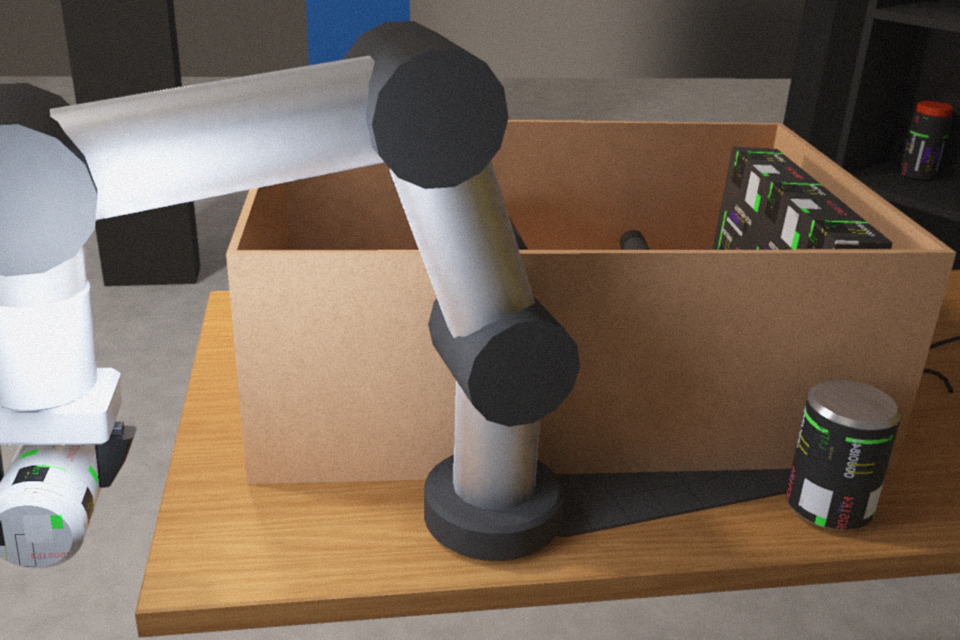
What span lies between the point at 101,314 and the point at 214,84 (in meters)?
2.249

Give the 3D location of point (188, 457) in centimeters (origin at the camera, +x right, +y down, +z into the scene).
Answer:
(-26.7, 12.6, 88.4)

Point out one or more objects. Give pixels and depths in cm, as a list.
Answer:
- can (842,454): 78.3 cm

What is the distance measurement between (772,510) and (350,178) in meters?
0.605

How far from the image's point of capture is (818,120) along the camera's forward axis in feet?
7.581

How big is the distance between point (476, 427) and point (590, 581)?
0.154 meters

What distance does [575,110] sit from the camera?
4804 mm

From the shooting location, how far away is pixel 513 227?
35.88 inches

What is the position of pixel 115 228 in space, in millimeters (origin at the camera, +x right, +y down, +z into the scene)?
(-1032, -259, 2734)

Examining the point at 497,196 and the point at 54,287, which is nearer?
the point at 54,287

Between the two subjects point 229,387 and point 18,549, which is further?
point 229,387

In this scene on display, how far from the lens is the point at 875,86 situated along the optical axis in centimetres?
183.7

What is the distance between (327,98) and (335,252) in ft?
0.642

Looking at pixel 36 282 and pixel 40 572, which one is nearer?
pixel 36 282

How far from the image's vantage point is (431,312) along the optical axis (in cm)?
76.3

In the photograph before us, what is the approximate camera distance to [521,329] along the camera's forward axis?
68.4cm

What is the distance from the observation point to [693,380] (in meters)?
0.845

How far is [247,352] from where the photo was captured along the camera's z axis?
793 mm
